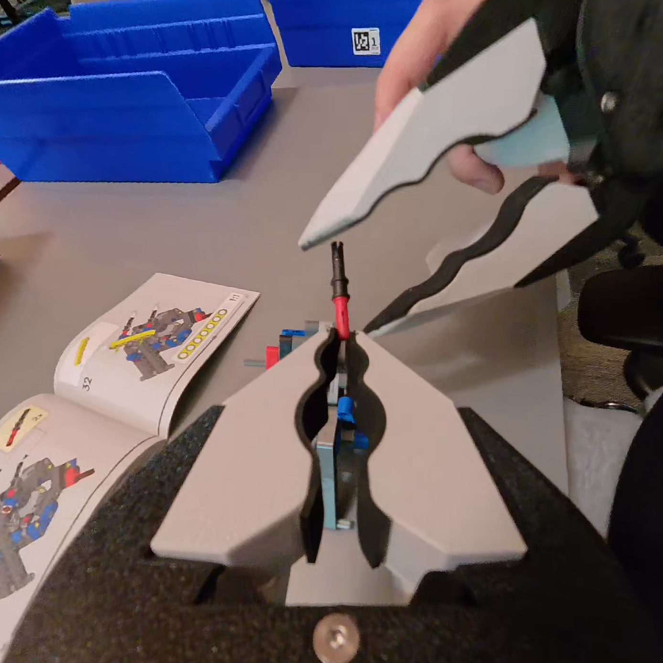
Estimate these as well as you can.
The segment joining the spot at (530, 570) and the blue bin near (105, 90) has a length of four hundred fifty-two millimetres.
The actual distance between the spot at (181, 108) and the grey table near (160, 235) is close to one hundred eight millimetres.
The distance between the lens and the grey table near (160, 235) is three hundred eighty-three millimetres.
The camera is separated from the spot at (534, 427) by two hundred eleven millimetres.
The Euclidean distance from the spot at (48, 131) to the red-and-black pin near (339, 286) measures four hundred thirty-one millimetres.
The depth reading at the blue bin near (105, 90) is three hundred sixty-five millimetres.
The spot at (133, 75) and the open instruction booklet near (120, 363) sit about two hundred forty-three millimetres from each other.
